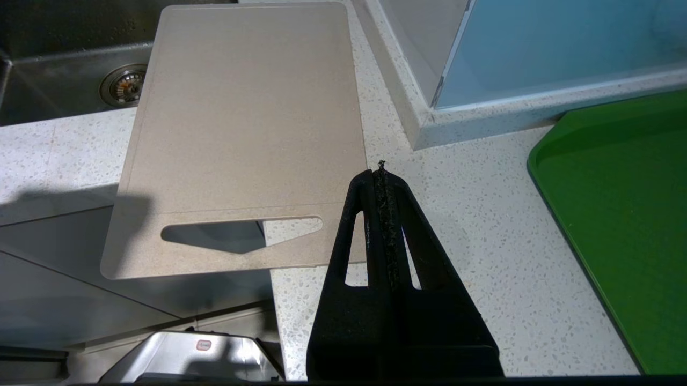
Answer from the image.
**please estimate depth for the surface at (470, 133)**
384 mm, roughly.

**What depth does the camera see the surface at (156, 243) at?**
About 325 mm.

**Let me know the depth of the surface at (149, 301).**
754 mm or so.

**How far away from the viewer does the surface at (635, 143) sit?**
I'd say 408 mm.

**The surface at (41, 71) or the surface at (431, 108), farther from camera?**
Probably the surface at (41, 71).

**Estimate the distance that separates the surface at (470, 133) and the surface at (292, 277).**
Approximately 249 mm.

